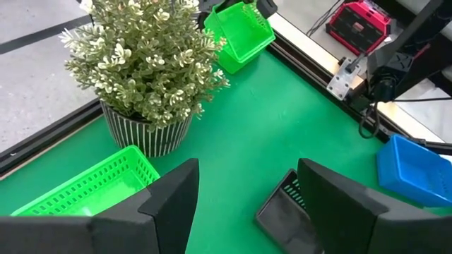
the black basket near column 283, row 219 vertical displacement from TCP boresight, wrist camera = down: 0.221 m
camera range to the corner green basket near column 123, row 173 = 0.345 m
gripper line to the corner green basket near column 123, row 173, vertical (wrist cam) = down: 0.126 m
the black basket near column 283, row 219 z distance from camera = 0.387 m
